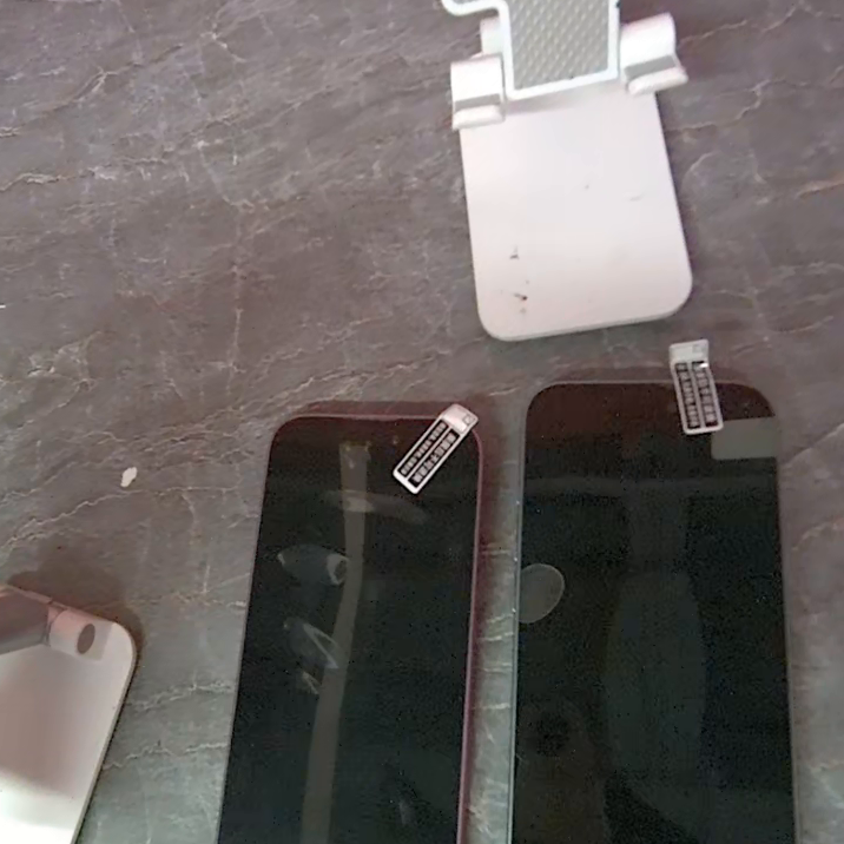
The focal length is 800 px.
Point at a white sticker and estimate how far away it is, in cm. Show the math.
Location: (452, 426)
Edge pixels: (403, 485), (466, 408)
Size in the image = √((466 - 403)² + (485 - 408)²) = 99 px
Actual size ≈ 3.0 cm
Depth = focal length × actual size / size in the image = 800 × 3.0 / 99 = 24.2 cm
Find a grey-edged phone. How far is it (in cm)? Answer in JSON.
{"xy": [657, 730], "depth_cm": 21.5}
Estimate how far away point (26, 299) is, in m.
0.325
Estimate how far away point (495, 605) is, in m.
0.242
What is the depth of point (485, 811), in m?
0.226
